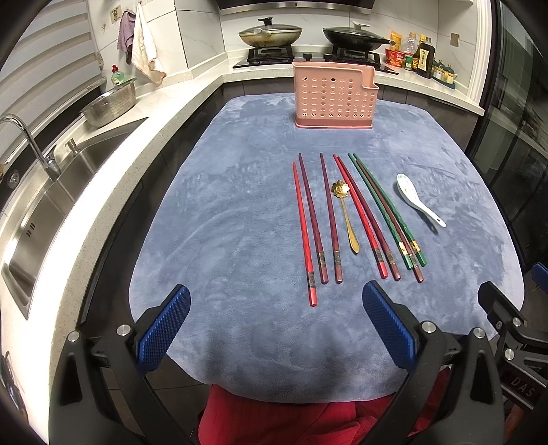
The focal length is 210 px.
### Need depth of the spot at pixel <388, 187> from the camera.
31.1 centimetres

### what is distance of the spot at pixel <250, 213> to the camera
29.9 centimetres

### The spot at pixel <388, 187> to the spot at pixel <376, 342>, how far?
24.2 centimetres

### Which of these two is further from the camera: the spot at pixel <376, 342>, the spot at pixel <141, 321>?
The spot at pixel <376, 342>

